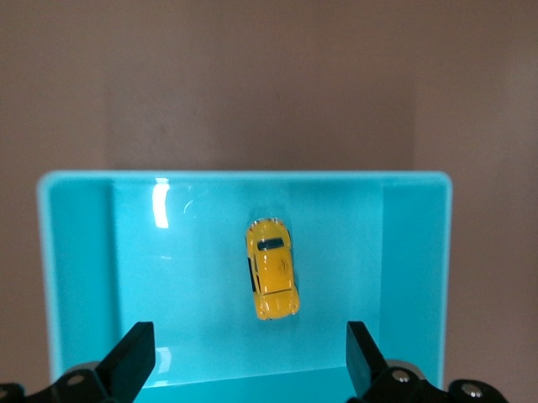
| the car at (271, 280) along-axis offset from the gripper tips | 15 centimeters. |
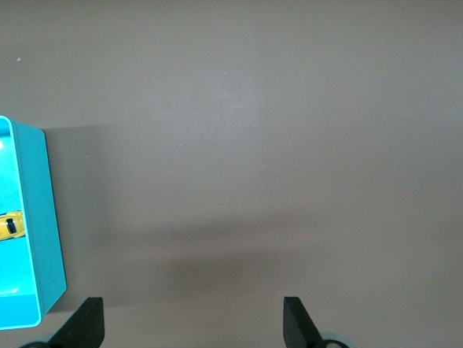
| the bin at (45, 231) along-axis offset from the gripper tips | 33 centimeters. |
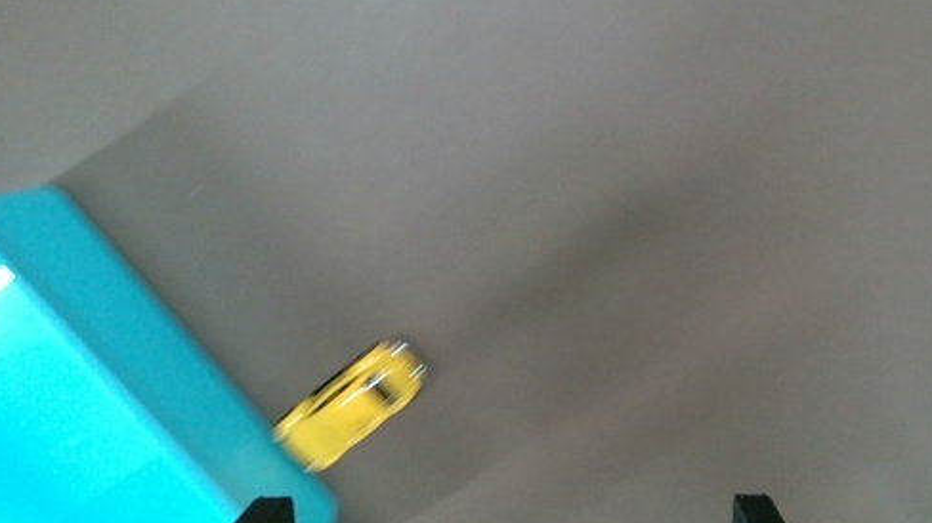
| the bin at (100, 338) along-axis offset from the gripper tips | 25 centimeters. |
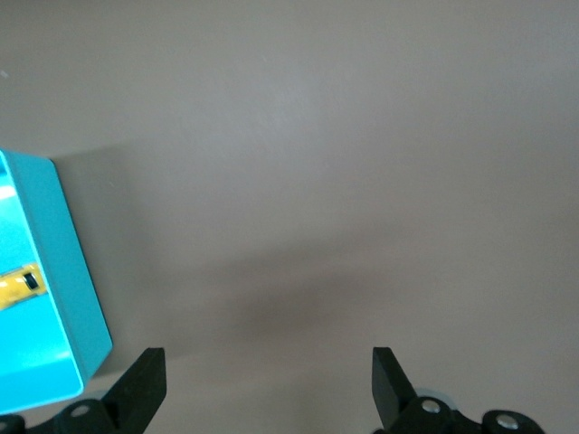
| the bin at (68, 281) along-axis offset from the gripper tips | 29 centimeters. |
